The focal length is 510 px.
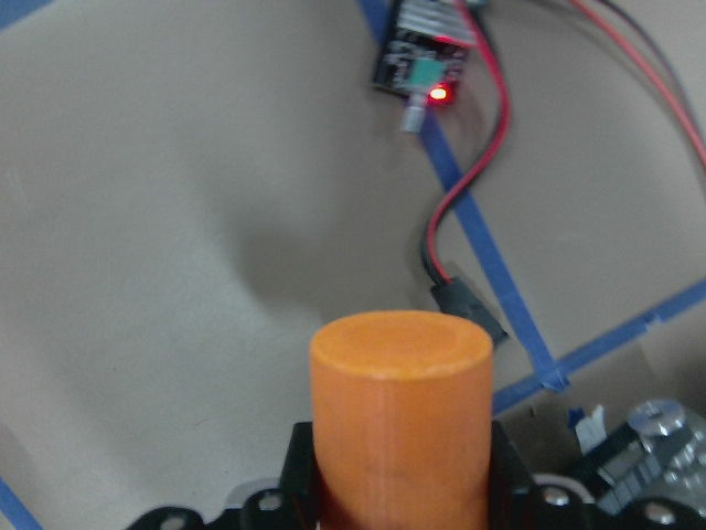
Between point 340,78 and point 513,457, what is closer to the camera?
point 513,457

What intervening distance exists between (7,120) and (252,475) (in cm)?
18.0

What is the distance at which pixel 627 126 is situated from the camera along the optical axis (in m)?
0.219

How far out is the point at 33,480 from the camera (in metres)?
0.226

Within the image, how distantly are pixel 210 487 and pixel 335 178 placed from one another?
0.150 metres

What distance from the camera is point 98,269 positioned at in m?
0.212

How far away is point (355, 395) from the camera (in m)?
0.125

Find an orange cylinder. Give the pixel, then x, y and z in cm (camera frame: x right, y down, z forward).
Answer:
[399,409], at (1.1, 3.4, 12.3)

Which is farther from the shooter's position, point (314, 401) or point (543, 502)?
point (314, 401)

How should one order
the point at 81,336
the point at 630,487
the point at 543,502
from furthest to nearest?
the point at 81,336
the point at 630,487
the point at 543,502

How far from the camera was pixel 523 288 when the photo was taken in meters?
0.228

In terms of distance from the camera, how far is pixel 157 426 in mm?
226

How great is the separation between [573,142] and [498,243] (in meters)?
0.053

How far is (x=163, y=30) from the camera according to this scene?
198 mm

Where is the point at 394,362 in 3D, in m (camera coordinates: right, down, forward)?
(0.009, 0.023, 0.124)

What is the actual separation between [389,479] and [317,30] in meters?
0.166

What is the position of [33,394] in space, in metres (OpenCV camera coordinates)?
(-0.138, 0.055, 0.219)

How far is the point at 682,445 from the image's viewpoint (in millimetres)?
200
